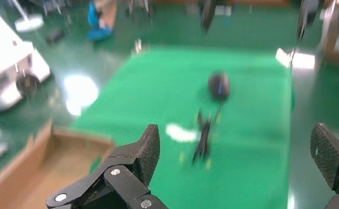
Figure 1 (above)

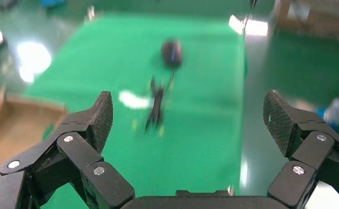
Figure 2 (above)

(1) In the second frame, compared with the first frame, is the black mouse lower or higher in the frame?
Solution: higher
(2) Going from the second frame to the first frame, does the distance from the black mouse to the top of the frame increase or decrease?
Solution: increase
